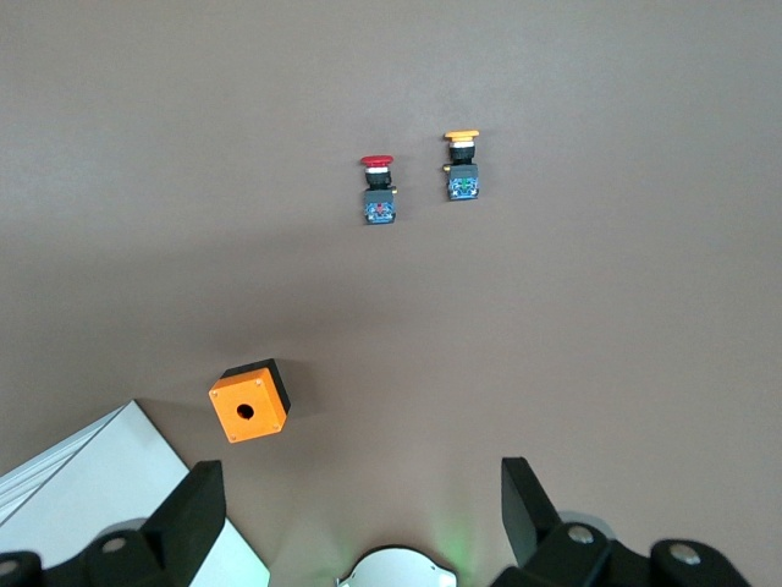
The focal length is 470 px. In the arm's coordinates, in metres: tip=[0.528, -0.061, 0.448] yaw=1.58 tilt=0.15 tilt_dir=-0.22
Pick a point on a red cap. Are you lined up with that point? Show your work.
Red cap: at (373, 159)
Spot straight below the gripper: (393, 249)
Offset right in the image ≈ -0.021 m
Offset up in the image ≈ 0.109 m
Image right, in the arm's axes = (cos(yaw), sin(yaw)) = (cos(1.58), sin(1.58)) = (-0.009, 1.000)
Image up, in the arm's axes = (-sin(yaw), cos(yaw)) = (-1.000, -0.009)
Move = offset right · image right + offset up · image up = -0.021 · (-0.009, 1.000) + 0.109 · (-1.000, -0.009) = (-0.109, -0.022) m
Goal = tip + move = (0.528, -0.061) + (-0.109, -0.022) = (0.419, -0.083) m
Length of the move = √((-0.109)² + (-0.022)²) = 0.111 m
Lined up (within 0.02 m)? 0.111 ≥ 0.02, so no
